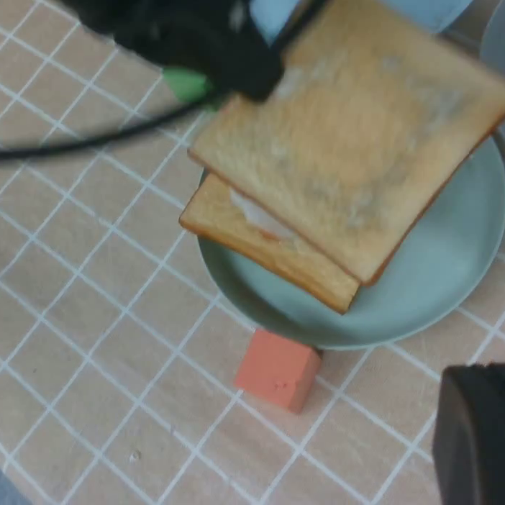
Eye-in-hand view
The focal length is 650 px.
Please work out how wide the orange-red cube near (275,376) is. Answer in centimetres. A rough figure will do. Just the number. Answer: 4
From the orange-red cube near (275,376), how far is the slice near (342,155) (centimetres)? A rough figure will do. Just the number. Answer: 13
